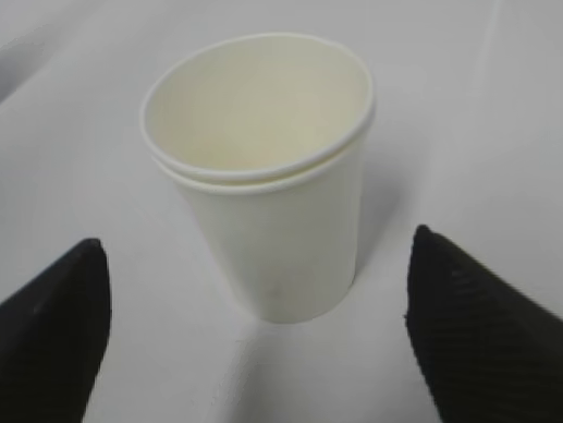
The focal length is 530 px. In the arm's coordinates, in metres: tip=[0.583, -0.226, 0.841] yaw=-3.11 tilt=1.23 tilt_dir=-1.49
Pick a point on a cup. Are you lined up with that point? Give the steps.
Cup: pixel (256, 123)
Going straight down, the gripper lands at: (290, 413)
Offset right in the image ≈ -0.003 m
Offset up in the image ≈ 0.083 m
Image right, in the arm's axes = (cos(yaw), sin(yaw)) = (cos(-3.11), sin(-3.11)) = (-1.000, -0.032)
Image up, in the arm's axes = (-sin(yaw), cos(yaw)) = (0.032, -1.000)
Move = offset right × image right + offset up × image up = -0.003 × (-1.000, -0.032) + 0.083 × (0.032, -1.000) = (0.006, -0.083) m
Target = tip + move = (0.583, -0.226) + (0.006, -0.083) = (0.589, -0.309) m
Distance to move = √(0.006² + (-0.083)²) = 0.083 m
Lined up (within 0.02 m)? 0.083 ≥ 0.02, so no
